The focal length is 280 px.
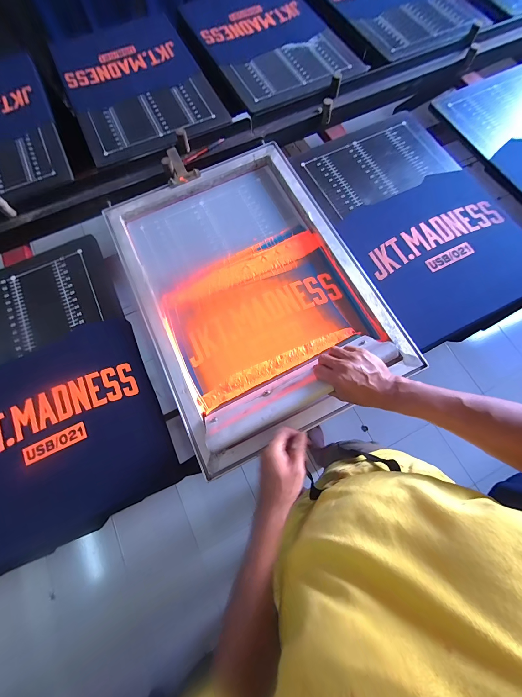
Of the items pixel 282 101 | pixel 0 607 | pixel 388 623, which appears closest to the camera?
pixel 388 623

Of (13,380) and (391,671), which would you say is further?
(13,380)

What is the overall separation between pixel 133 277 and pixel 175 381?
26.1 cm

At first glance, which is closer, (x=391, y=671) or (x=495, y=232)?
(x=391, y=671)

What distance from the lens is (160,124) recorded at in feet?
2.527

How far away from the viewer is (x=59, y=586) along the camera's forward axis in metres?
1.153

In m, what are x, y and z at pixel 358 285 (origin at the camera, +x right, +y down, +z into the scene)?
(0.207, -0.133, 0.590)

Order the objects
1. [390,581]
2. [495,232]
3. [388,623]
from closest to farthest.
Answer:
[388,623] < [390,581] < [495,232]

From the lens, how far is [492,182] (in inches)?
27.91

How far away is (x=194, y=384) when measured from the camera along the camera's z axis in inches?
22.46

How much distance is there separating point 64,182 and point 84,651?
1665 millimetres

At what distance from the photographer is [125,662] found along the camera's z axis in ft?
3.527

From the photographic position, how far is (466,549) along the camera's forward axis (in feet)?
0.728

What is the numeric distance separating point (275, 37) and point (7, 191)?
914 millimetres

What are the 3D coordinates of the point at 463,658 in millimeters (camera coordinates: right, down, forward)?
(122, 186, 168)

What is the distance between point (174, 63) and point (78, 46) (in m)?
0.368

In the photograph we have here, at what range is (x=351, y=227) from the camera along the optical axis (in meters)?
0.667

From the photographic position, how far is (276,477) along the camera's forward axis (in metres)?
0.390

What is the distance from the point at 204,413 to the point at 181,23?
1270mm

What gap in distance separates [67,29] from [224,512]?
2218 mm

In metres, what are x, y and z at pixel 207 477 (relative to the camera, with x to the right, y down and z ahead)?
(-0.094, 0.228, 0.494)

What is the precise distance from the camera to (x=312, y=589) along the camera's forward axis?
0.919 feet
